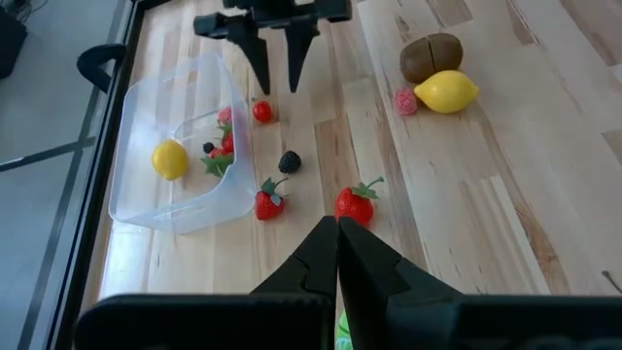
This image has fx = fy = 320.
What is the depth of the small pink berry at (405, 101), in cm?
35.6
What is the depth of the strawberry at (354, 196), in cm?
32.0
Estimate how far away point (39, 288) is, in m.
1.542
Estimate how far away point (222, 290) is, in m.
0.325
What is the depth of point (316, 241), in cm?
8.2
